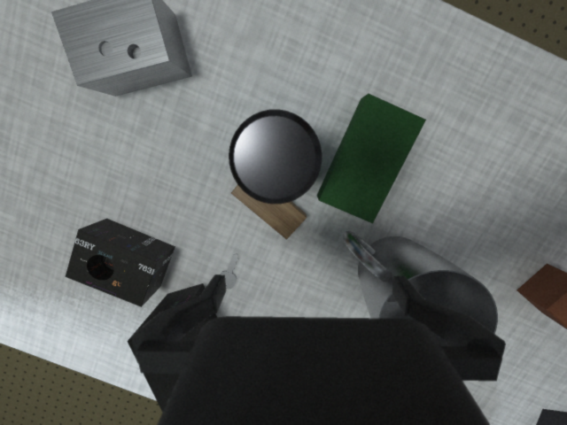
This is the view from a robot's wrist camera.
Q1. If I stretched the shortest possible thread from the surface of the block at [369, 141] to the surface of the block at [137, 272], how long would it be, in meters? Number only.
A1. 0.162

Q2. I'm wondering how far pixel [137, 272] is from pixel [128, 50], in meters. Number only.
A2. 0.191

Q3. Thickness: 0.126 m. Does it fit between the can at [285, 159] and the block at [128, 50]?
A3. No

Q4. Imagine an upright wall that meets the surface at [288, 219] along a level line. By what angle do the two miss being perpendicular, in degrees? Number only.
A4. 0

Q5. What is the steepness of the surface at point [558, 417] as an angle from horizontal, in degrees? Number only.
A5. 90

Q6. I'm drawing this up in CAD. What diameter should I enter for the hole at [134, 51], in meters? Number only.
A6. 0.011

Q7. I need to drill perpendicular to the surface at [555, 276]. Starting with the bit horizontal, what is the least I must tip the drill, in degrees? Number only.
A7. 0

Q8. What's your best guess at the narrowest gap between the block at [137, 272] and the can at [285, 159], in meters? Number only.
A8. 0.127

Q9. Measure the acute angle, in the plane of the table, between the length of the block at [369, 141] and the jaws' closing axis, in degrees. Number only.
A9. 66

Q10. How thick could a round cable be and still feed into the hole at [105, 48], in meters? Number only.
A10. 0.011

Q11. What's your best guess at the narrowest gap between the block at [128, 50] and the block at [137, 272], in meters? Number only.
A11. 0.125

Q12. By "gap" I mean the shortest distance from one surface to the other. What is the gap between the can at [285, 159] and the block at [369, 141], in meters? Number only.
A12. 0.022

